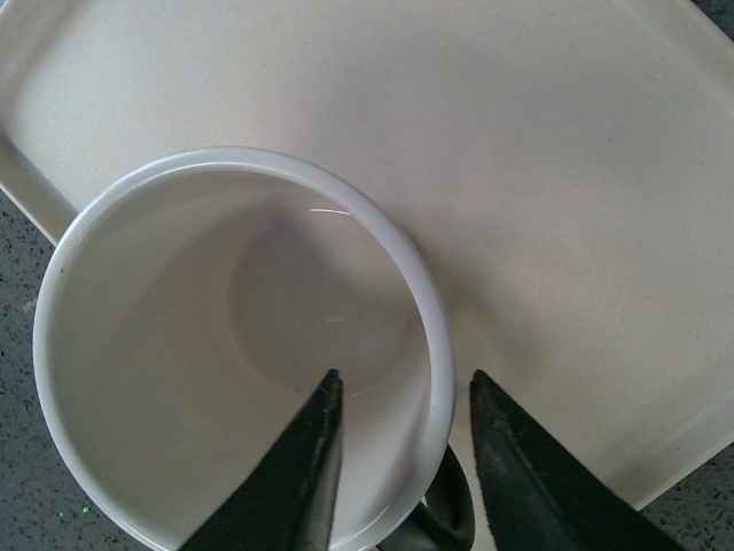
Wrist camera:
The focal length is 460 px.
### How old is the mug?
I can't tell from the photo.

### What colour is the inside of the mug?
White.

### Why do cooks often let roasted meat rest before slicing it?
Resting helps the meat keep more of its juices when it is cut.

### Using depth, how far is the plate located at x=551, y=173 from the spot at x=12, y=434?
257 mm.

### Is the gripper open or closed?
It is open.

### What's the camera depth reading for the plate located at x=551, y=173?
164 mm.

